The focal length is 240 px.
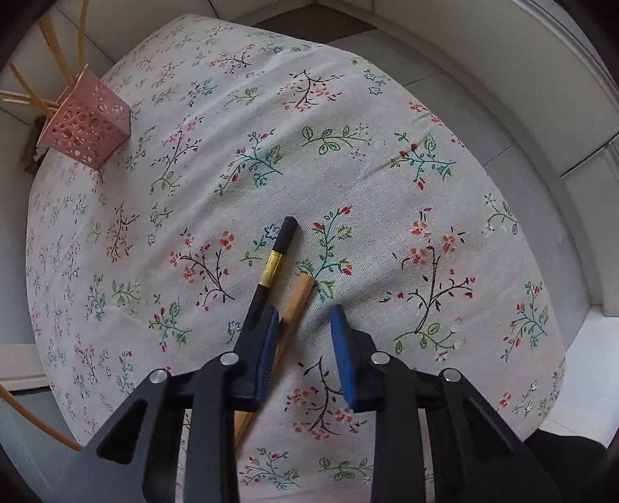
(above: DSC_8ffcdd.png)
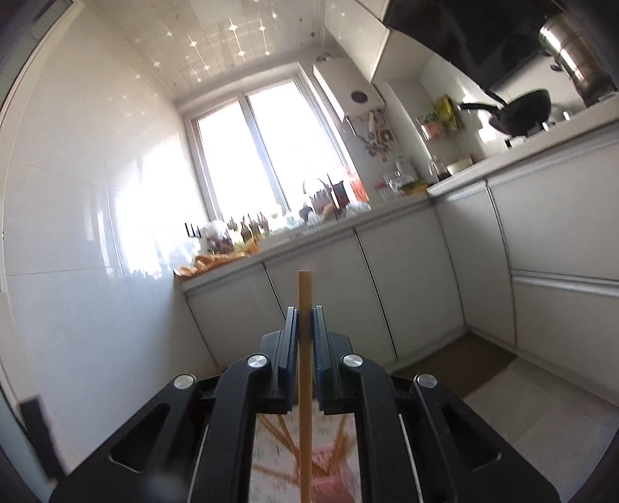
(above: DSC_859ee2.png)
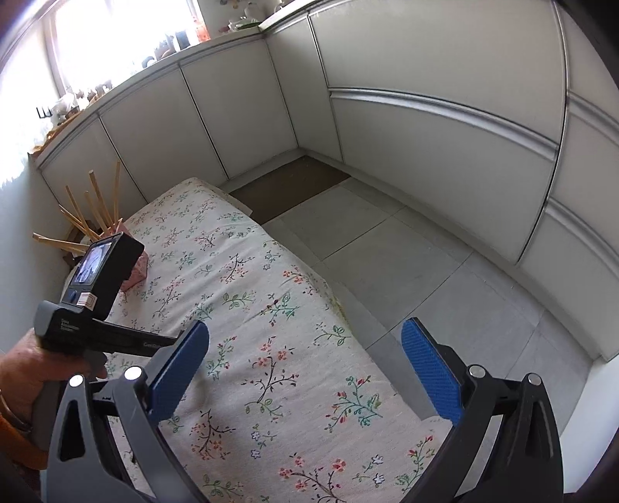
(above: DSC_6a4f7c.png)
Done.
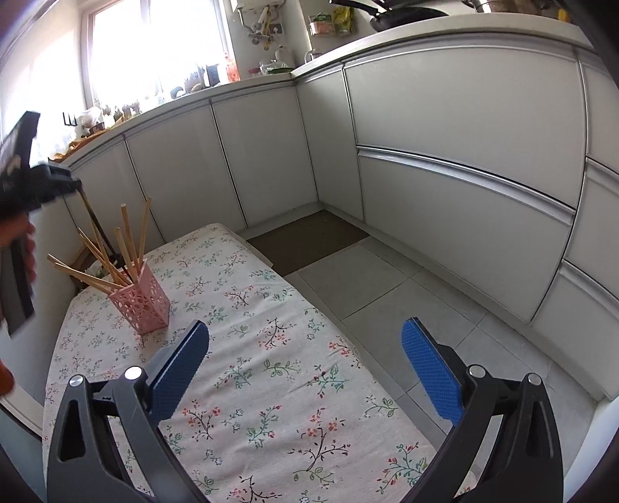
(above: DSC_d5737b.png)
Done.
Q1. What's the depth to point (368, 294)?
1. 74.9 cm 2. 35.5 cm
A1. 1. 74.9 cm

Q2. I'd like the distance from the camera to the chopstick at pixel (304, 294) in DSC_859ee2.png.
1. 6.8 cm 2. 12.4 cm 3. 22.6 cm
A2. 2. 12.4 cm

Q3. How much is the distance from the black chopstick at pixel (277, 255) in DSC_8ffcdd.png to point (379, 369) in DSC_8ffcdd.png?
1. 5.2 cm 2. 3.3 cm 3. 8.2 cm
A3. 3. 8.2 cm

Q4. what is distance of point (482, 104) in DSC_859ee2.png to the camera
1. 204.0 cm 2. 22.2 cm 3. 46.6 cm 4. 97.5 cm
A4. 3. 46.6 cm

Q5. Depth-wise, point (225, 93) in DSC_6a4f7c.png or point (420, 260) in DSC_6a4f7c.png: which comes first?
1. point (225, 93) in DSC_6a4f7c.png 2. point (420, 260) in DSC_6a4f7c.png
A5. 2. point (420, 260) in DSC_6a4f7c.png

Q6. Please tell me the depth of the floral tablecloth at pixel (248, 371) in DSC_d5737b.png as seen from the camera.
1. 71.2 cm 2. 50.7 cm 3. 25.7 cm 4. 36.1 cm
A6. 3. 25.7 cm

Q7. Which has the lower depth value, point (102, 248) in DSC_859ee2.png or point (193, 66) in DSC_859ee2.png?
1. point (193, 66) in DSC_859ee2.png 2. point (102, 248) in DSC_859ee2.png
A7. 2. point (102, 248) in DSC_859ee2.png

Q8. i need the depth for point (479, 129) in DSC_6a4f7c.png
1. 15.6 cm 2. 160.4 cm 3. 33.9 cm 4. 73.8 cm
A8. 3. 33.9 cm

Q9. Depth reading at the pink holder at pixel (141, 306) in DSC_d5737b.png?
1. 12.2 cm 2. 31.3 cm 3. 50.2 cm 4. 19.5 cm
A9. 2. 31.3 cm

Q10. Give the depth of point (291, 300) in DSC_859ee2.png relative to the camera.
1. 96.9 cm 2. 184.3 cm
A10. 1. 96.9 cm

